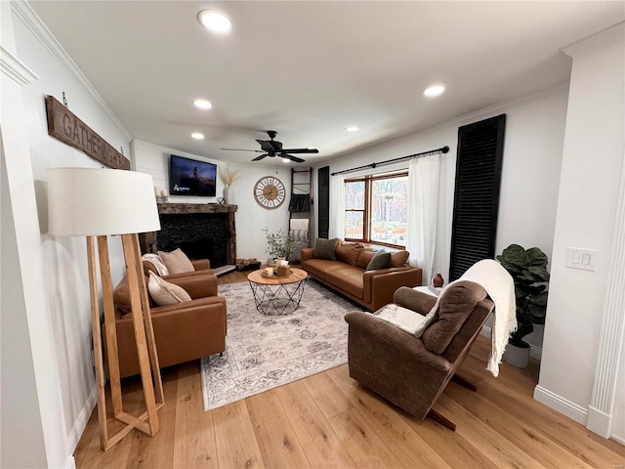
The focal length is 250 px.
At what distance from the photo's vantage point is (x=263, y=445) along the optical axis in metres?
1.49

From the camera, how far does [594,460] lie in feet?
4.59

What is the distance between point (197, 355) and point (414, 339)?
170 centimetres

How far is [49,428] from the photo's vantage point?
1171mm

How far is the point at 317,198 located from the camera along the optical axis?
5.98 meters

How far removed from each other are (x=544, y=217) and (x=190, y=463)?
328cm

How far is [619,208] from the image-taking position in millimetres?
1432

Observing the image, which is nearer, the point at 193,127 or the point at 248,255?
the point at 193,127

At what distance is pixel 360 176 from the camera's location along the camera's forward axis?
468cm

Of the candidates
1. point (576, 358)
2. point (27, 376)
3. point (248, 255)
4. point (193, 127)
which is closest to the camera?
point (27, 376)

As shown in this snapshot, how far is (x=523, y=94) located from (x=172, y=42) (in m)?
2.88

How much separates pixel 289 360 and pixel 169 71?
2541 mm

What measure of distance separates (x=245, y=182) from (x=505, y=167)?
189 inches

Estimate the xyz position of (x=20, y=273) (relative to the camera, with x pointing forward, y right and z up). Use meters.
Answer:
(1.07, -1.26, -0.17)

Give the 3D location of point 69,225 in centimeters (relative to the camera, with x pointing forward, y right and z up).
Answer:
(119, -116, 4)

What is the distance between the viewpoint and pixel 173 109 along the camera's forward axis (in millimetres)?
2586

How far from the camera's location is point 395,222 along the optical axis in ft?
13.5

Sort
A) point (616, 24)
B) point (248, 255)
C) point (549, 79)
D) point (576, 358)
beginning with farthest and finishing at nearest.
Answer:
point (248, 255) → point (549, 79) → point (576, 358) → point (616, 24)

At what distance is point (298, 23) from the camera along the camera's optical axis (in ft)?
4.42

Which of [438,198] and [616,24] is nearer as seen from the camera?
[616,24]

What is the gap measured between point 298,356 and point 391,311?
38.0 inches

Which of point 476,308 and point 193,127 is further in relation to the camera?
point 193,127

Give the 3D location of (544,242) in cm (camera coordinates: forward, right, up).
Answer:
(230, 214, -8)
